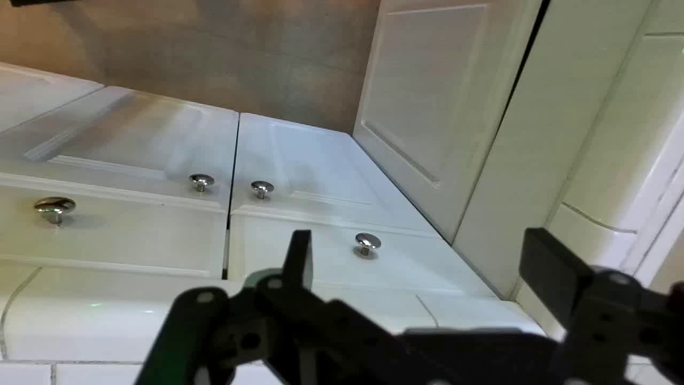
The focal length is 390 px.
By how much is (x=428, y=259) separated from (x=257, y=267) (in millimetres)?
211

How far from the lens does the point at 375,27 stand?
0.960 meters

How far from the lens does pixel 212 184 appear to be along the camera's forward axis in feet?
1.621

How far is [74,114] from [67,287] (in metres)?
0.470

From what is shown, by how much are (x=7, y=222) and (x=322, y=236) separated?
289 mm

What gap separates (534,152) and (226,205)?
350mm

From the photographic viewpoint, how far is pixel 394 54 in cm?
82.3

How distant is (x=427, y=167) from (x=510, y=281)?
24.6cm

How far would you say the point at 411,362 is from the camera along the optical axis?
0.248 feet

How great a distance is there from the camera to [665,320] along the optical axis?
11.1cm

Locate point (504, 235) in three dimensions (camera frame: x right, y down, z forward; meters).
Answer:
(0.178, 0.046, 0.437)

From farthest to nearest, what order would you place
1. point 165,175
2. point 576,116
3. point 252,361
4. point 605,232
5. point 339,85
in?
point 339,85 → point 165,175 → point 576,116 → point 605,232 → point 252,361

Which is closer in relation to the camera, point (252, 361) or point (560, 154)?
point (252, 361)

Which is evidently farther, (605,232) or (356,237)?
(356,237)

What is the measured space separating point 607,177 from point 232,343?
34.1 cm

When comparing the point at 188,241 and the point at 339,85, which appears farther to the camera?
the point at 339,85

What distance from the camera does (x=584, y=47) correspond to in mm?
366

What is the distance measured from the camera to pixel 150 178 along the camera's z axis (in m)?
0.484

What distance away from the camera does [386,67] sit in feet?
2.802

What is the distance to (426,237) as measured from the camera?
1.755 ft

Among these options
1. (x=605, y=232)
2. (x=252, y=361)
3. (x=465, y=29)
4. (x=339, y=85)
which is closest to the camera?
(x=252, y=361)

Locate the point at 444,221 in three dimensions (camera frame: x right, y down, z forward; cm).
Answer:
(14.1, 3.8, 55.6)

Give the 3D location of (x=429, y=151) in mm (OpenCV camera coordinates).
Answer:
(135, -69, 619)
